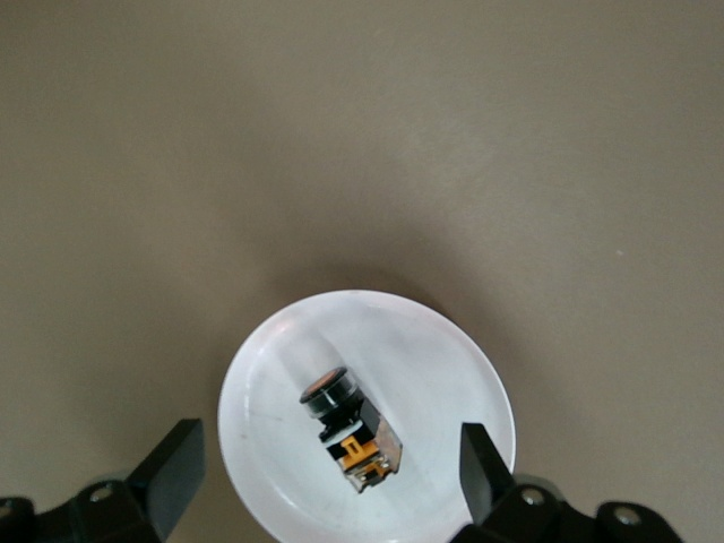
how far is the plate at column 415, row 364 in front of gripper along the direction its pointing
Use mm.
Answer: 104
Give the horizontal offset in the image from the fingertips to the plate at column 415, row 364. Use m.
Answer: right: 0.043
